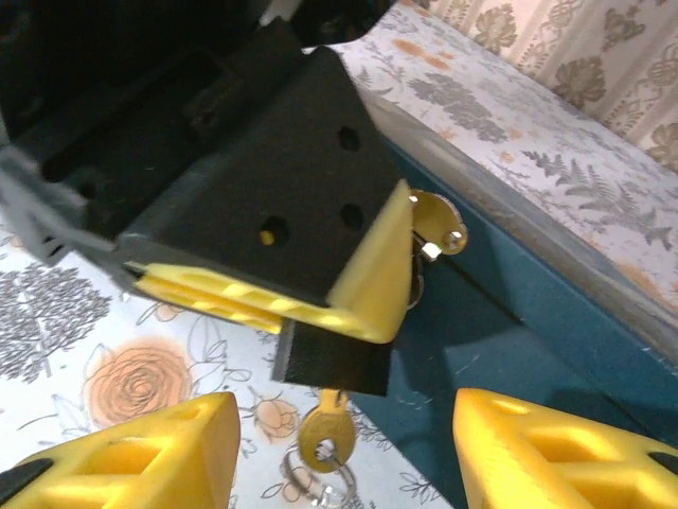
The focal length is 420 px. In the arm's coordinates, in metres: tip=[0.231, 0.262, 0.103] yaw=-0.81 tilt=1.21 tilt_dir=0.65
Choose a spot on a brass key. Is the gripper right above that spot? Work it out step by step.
Brass key: pixel (321, 433)
Where the gripper would land: (328, 438)
Error right in the picture ≈ -0.002 m
Error up in the picture ≈ 0.001 m
Picture right, in the arm's axes = (cos(yaw), sin(yaw)) = (cos(-0.81), sin(-0.81)) = (0.689, -0.724)
Picture up, in the arm's axes = (-sin(yaw), cos(yaw)) = (0.724, 0.689)
Move = error right * picture right + error up * picture up = -0.002 * (0.689, -0.724) + 0.001 * (0.724, 0.689) = (-0.001, 0.002) m
New position = tip + move = (0.231, 0.262) + (-0.001, 0.002) = (0.230, 0.264) m
Distance to move = sqrt((-0.001)^2 + 0.002^2) = 0.002 m
Lined up (within 0.02 m)? 0.002 < 0.02, so yes
